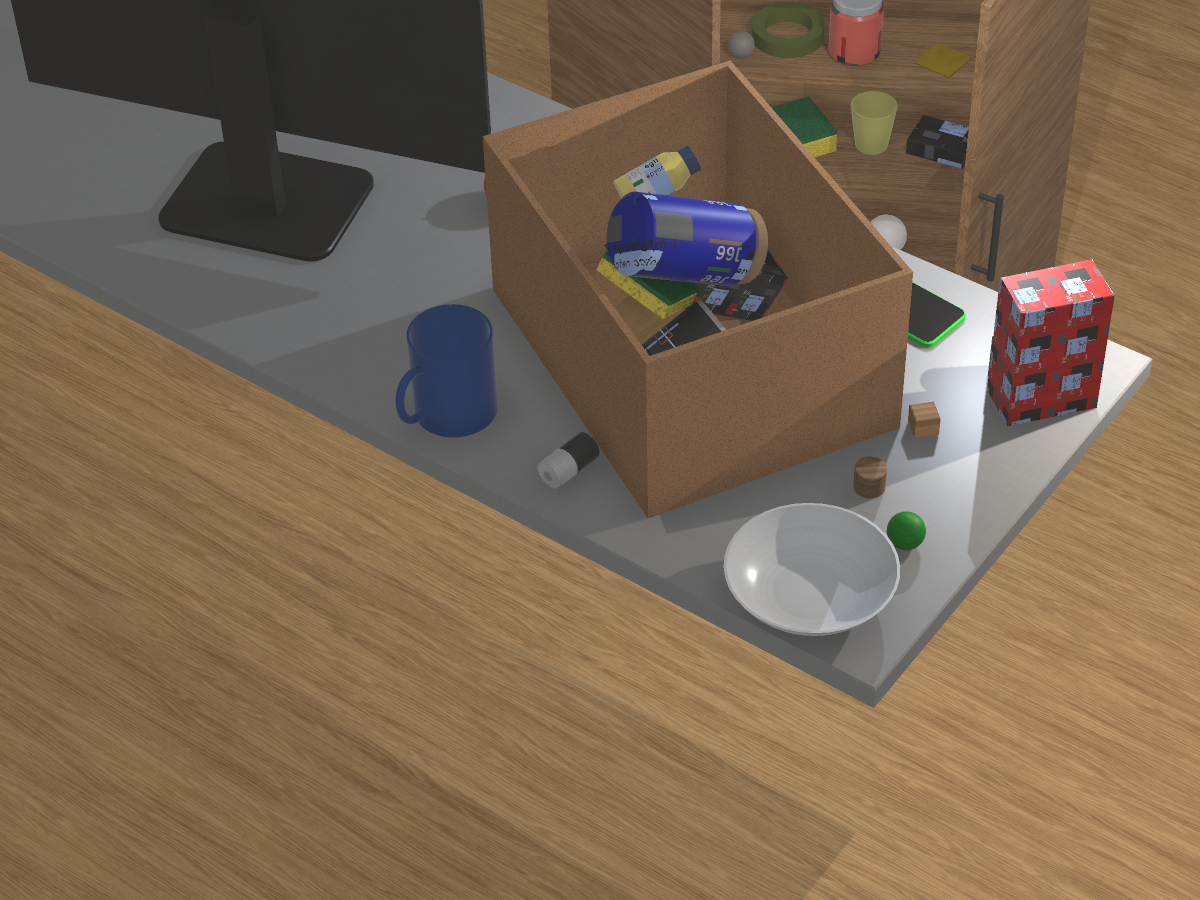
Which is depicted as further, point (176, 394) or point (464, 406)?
point (176, 394)

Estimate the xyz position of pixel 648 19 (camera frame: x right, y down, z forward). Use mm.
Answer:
(68, -605, 3602)

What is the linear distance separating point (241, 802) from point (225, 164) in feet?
2.92

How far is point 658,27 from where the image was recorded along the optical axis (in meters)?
3.59

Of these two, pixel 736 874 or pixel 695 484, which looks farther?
pixel 736 874

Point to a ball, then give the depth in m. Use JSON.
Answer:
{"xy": [906, 530], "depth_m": 2.588}

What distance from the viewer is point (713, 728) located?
350.3 cm

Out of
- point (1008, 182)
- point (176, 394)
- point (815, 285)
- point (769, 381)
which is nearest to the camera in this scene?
point (769, 381)

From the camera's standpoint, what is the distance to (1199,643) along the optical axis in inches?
141.37

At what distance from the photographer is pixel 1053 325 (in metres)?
2.65

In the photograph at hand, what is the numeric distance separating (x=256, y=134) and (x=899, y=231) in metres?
1.49

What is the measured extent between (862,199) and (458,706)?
47.75 inches

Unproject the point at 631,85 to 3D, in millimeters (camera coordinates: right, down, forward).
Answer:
(46, -529, 3724)

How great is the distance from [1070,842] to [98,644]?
4.515ft

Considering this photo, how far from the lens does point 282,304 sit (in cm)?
290.5

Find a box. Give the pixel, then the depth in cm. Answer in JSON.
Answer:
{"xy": [1049, 342], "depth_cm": 266.5}

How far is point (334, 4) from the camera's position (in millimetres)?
2782

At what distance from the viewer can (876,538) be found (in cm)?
258.3

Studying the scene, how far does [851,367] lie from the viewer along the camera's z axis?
264.1 cm
